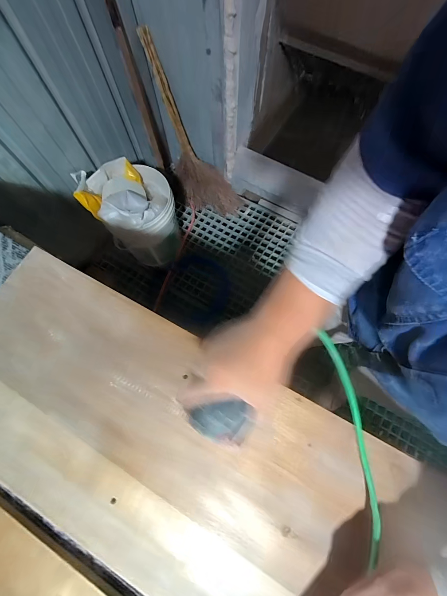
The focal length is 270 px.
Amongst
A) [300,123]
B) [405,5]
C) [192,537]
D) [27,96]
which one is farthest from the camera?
[300,123]

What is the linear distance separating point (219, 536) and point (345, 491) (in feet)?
0.609

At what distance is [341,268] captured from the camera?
25.2 centimetres

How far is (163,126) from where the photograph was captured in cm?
142.1

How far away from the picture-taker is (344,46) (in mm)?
949

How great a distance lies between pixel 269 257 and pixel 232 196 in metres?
0.393

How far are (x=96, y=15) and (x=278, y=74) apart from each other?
2.499ft

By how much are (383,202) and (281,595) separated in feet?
1.571

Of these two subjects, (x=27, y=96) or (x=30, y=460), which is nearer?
(x=30, y=460)

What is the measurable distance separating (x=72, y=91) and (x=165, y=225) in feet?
1.814

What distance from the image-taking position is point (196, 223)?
1.489 meters

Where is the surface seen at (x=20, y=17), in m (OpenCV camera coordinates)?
(-0.559, -0.774, 0.750)

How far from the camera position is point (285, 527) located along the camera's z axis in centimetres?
37.0

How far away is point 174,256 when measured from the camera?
1377mm

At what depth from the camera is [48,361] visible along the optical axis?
44.1 cm

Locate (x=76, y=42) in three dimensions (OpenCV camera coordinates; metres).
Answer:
(-0.478, -0.834, 0.888)

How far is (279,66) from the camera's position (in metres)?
1.208

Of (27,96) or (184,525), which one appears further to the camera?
(27,96)

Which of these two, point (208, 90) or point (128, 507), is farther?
point (208, 90)

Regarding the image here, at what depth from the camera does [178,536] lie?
37.1 centimetres

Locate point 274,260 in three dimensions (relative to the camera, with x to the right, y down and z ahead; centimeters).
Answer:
(26.3, -19.4, 141.2)

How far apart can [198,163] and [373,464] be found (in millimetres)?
1386

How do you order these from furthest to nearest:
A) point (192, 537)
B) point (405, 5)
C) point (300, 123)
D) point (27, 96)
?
point (300, 123) > point (405, 5) > point (27, 96) > point (192, 537)
